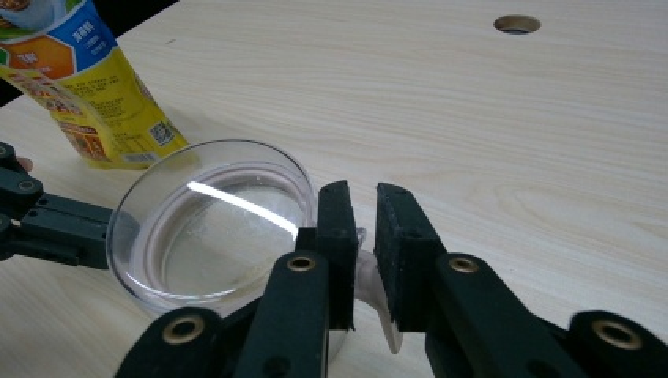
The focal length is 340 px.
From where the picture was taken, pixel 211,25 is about 506mm away.
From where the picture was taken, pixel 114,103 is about 247mm away.
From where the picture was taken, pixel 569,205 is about 231mm away.
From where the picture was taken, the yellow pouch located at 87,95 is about 240mm away.
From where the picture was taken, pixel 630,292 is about 190mm away.
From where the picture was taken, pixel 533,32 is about 379mm away.
